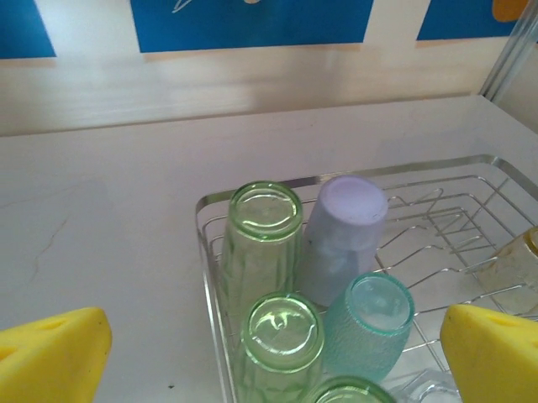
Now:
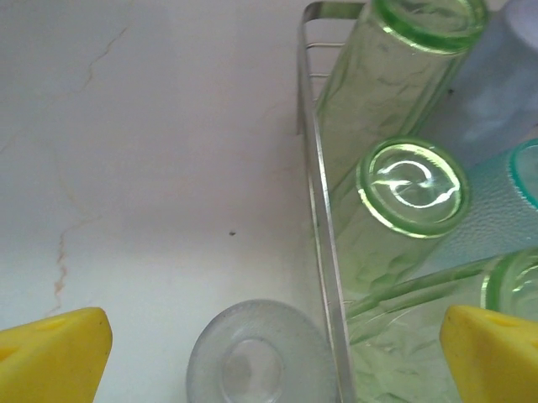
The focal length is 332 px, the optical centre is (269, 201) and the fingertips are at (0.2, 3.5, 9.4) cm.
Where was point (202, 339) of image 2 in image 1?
out of view
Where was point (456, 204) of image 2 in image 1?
[315, 337]
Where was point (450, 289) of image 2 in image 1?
out of view
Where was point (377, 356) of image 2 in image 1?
out of view
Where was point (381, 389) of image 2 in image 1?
out of view
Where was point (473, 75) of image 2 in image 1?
[316, 232]
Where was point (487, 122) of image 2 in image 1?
[336, 260]
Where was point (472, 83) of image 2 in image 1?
[317, 237]
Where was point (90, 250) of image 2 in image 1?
out of view
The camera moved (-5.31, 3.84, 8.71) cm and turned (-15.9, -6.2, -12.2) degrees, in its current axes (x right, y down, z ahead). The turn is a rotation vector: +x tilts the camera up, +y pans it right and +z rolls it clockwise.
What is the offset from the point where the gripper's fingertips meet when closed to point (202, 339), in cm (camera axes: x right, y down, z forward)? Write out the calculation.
Match in image 1: out of view, so can't triangulate
Estimated depth ≈ 19.6 cm
Right of the camera = (x - centre x) * depth / focal length = (202 - 269) * 19.6 / 332 = -4.0 cm
Down from the camera = (y - centre y) * depth / focal length = (339 - 201) * 19.6 / 332 = 8.1 cm
From the fingertips = (right, down, depth) - fingertips = (-4.0, 8.1, 19.6) - (0.2, 3.5, 9.4) = (-4.2, 4.6, 10.2) cm
Would the fingertips close on that exact spot? no
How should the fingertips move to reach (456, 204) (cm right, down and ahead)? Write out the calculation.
Match in image 1: (315, 337)
Lens distortion: small
Without the rotation = (315, 337) rotated by (15.9, 6.2, 12.2) degrees = (329, 250)
Disparity in x = 329 - 456 = -127 px
Pixels from centre = 329 - 269 = 60 px
Depth = (focal length * move right - pixels from centre * move ahead) / disparity = (332 * (-5.31) - 60 * 8.71) / (-127) = (-1762.92 - 522.6) / (-127) = -2285.52 / (-127) = 18.0 cm
Right of the camera = (x - centre x) * depth / focal length = (456 - 269) * 18.0 / 332 = 10.1 cm
Down from the camera = (y - centre y) * depth / focal length = (204 - 201) * 18.0 / 332 = 0.2 cm
From the fingertips = (right, down, depth) - fingertips = (10.1, 0.2, 18.0) - (0.2, 3.5, 9.4) = (9.9, -3.3, 8.6) cm
Would the fingertips close on that exact spot? no
